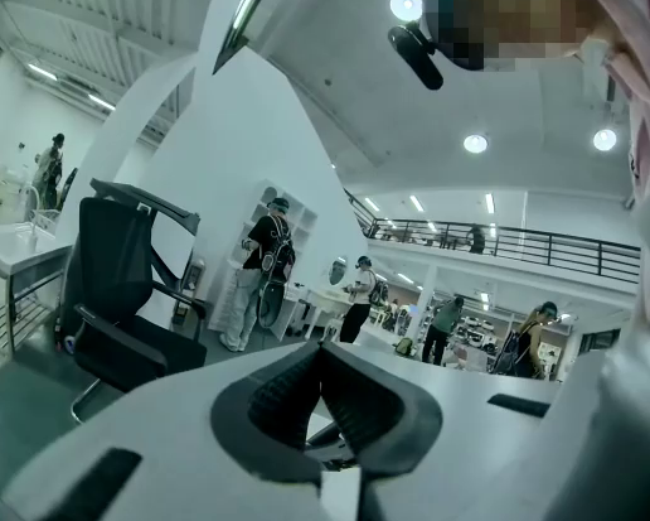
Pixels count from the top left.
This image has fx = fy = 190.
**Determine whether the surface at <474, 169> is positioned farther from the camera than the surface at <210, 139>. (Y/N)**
Y

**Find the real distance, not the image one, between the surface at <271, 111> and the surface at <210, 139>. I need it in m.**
0.99 m

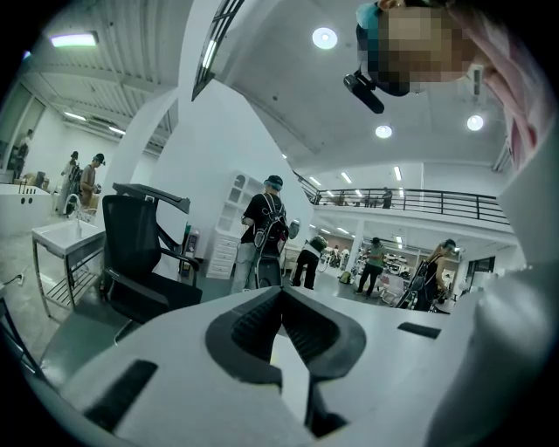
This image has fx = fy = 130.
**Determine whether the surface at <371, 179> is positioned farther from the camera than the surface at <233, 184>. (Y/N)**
Y

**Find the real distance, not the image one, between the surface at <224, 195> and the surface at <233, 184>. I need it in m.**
0.26 m

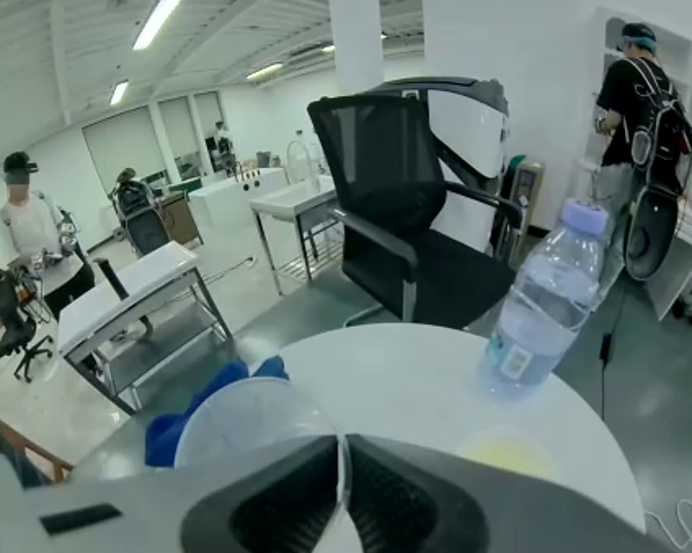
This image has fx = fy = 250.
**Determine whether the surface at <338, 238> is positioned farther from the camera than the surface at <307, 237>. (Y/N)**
Y

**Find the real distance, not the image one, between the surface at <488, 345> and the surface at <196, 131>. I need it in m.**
6.62 m

